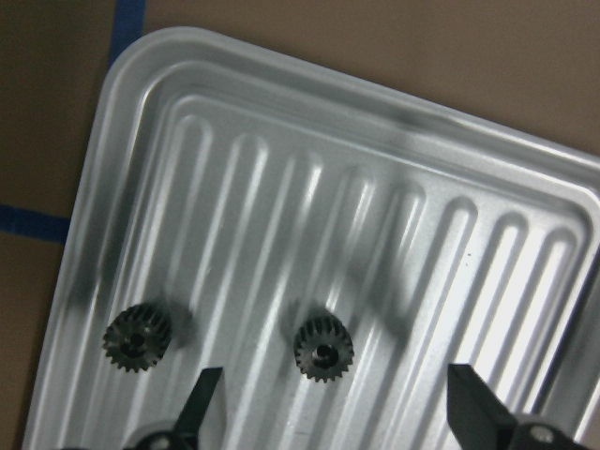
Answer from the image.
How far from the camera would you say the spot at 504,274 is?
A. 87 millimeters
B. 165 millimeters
B.

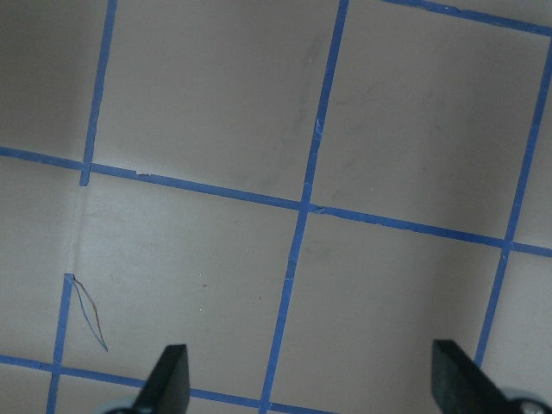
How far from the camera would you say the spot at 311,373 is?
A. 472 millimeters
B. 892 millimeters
A.

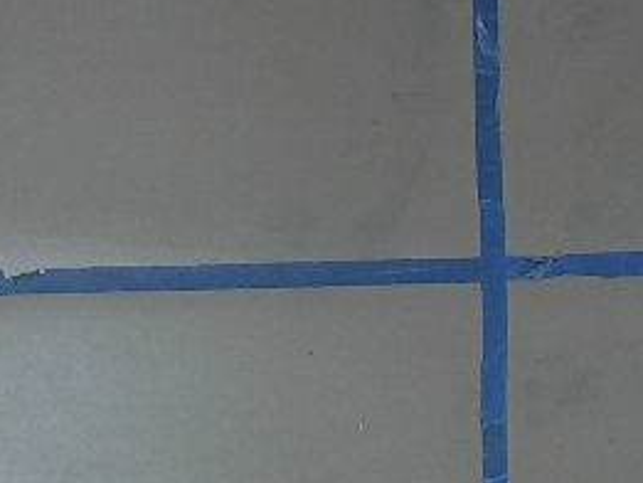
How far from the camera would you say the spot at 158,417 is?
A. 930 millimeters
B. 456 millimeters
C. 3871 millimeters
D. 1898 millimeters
B.

